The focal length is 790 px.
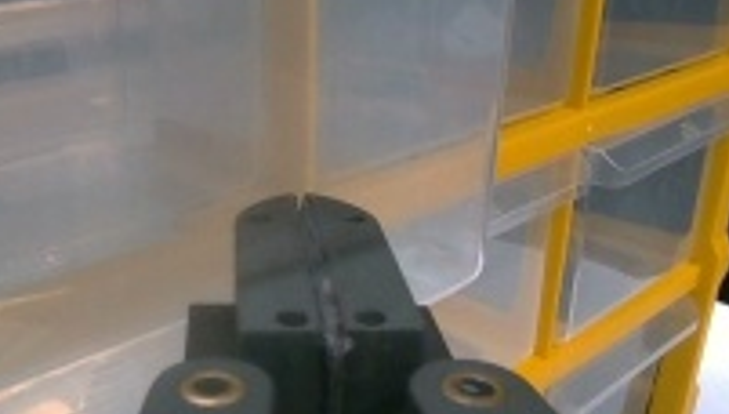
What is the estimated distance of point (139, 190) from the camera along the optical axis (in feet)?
0.457

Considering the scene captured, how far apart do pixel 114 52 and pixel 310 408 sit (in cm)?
6.8

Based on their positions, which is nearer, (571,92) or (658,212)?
(571,92)

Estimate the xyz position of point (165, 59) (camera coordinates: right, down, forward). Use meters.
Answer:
(-0.035, -0.026, 0.133)

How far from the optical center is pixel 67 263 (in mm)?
129

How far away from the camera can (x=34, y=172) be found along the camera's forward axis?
116 mm

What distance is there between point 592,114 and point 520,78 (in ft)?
0.122

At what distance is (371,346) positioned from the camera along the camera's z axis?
0.285 ft

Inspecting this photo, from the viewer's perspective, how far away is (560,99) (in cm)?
26.4

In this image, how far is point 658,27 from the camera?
0.298 m

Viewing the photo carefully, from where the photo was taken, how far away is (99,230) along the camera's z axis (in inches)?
5.24

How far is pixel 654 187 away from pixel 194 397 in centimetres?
29.6

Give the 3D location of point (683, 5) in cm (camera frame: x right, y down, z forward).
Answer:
(11.2, -7.2, 30.7)

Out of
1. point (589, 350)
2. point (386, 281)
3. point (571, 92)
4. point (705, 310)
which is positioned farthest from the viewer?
point (705, 310)

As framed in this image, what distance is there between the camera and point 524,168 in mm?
249

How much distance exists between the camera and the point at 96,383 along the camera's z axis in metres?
0.144

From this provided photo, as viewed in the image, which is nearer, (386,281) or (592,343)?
(386,281)

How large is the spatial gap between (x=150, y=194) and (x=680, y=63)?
0.243 meters

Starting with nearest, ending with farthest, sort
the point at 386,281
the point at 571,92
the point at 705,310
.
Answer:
the point at 386,281 → the point at 571,92 → the point at 705,310

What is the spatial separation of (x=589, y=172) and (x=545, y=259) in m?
0.035

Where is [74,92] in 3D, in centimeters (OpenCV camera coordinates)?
(-4.5, -1.8, 11.8)

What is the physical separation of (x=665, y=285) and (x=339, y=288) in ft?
1.004
